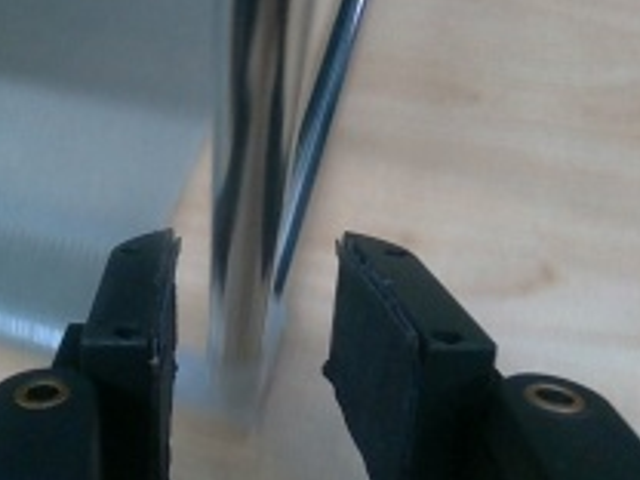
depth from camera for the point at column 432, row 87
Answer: 0.209 meters
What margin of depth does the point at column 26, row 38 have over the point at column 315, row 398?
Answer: 0.054 meters
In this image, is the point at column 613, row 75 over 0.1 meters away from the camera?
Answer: yes
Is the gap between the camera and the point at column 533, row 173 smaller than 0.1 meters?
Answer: no
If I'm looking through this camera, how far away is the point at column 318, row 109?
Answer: 0.195 meters
